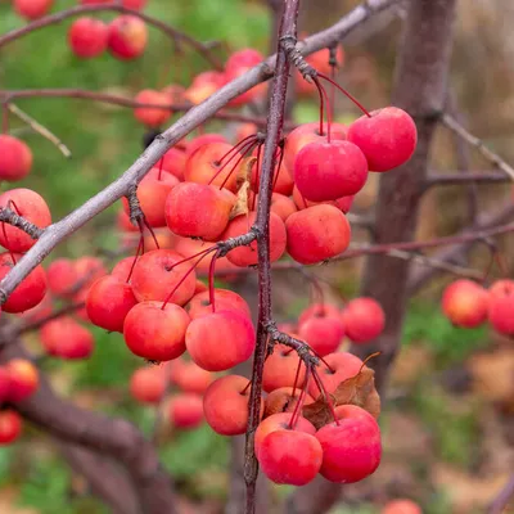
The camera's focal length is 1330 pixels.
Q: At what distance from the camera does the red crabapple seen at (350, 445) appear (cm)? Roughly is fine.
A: 42 centimetres
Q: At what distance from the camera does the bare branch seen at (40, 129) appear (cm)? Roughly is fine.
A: 59 centimetres
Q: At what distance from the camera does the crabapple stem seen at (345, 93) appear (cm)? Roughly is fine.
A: 47 centimetres
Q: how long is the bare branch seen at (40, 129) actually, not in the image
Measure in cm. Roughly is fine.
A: 4 centimetres
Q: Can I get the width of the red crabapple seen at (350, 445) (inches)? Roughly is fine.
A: 1 inch
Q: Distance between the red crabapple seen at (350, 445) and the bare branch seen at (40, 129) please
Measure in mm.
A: 231 millimetres
